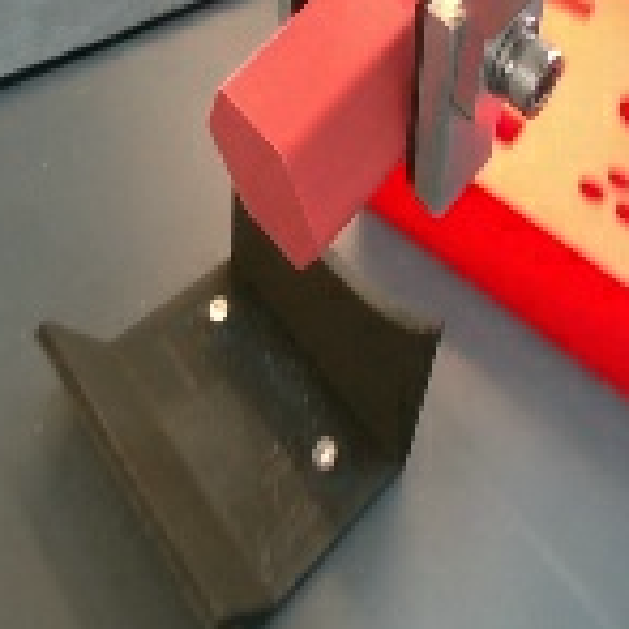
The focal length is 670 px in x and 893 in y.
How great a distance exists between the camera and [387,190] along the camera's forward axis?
371mm

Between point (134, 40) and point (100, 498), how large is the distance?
0.254 m

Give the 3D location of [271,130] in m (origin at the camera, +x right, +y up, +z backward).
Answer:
(-0.008, 0.025, -0.119)

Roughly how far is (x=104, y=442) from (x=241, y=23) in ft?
0.941

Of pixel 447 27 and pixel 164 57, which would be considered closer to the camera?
pixel 447 27

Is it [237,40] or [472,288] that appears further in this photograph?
[237,40]

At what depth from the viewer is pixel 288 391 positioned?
12.15 inches

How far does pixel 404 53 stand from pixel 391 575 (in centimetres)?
19.3

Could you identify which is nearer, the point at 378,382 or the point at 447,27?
the point at 447,27

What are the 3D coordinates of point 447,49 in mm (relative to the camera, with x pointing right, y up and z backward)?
(24, 35, -115)

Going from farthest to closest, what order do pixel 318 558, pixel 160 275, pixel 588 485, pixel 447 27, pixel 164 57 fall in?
pixel 164 57
pixel 160 275
pixel 588 485
pixel 318 558
pixel 447 27

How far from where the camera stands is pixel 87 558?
0.886 feet

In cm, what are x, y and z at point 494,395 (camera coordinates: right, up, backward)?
(8.9, -3.0, -32.8)

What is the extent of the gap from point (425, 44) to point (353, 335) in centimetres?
17.2

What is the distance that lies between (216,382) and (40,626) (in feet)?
0.320

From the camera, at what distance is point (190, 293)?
0.331m

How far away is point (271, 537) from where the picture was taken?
0.274m

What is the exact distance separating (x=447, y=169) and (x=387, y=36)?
0.024 metres

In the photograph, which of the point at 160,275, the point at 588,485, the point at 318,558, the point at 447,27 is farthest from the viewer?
the point at 160,275

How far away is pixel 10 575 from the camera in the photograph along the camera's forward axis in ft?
0.868

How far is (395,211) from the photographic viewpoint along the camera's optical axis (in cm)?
37.4

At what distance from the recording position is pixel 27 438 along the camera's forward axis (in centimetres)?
29.3

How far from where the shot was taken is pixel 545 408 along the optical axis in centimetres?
32.7
